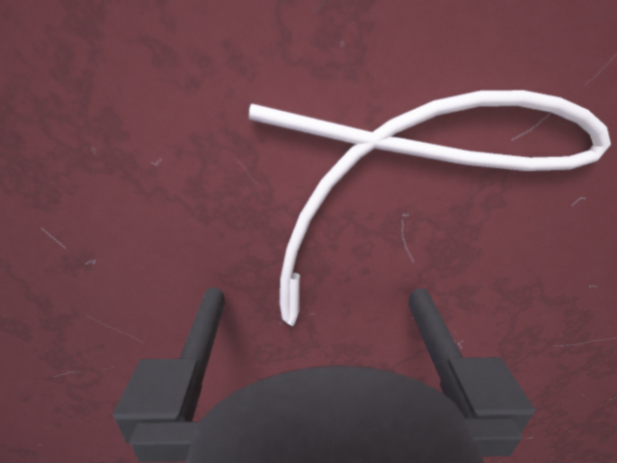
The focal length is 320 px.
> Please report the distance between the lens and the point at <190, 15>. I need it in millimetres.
Depth: 95 millimetres.
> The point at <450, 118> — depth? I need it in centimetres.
I'd estimate 11.3 centimetres.
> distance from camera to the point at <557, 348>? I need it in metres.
The depth is 0.178 metres.
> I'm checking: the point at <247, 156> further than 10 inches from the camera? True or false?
false
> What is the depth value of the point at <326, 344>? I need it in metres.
It's roughly 0.170 metres from the lens.
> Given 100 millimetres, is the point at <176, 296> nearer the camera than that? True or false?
false
